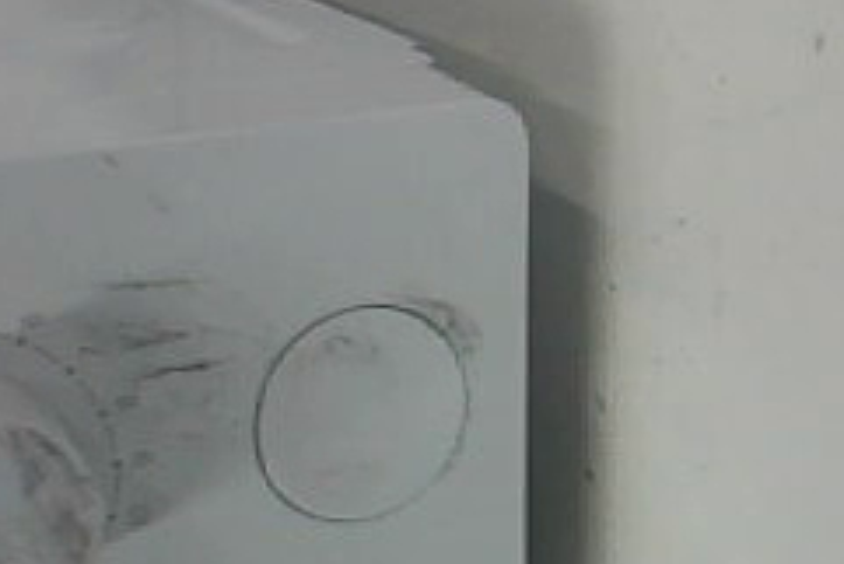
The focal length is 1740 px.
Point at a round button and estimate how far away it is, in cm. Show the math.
Position in the image: (358, 415)
Opposite edges: (360, 306), (360, 520)
Span in the image = 520 − 306 = 214 px
Actual span ≈ 3.4 cm
Depth = focal length × actual span ÷ span in the image = 1740 × 3.4 ÷ 214 = 27.6 cm
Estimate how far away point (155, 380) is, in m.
0.253
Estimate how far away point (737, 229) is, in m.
0.247
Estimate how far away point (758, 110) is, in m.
0.237
